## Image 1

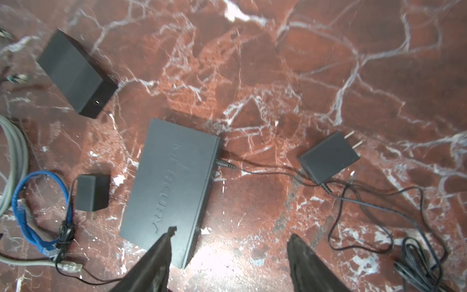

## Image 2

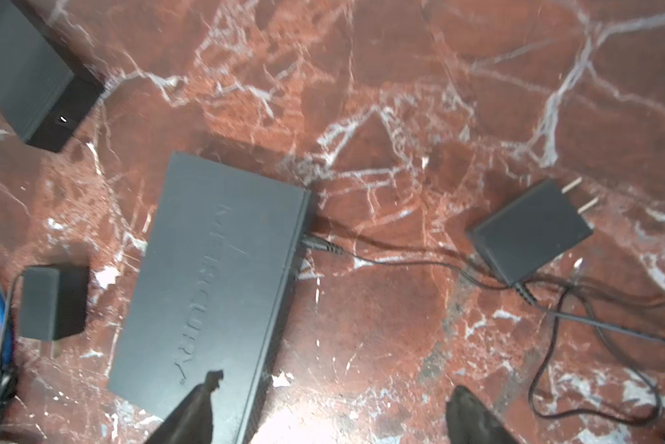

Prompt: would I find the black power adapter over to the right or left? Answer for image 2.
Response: right

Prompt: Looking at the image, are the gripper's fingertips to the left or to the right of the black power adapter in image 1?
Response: left

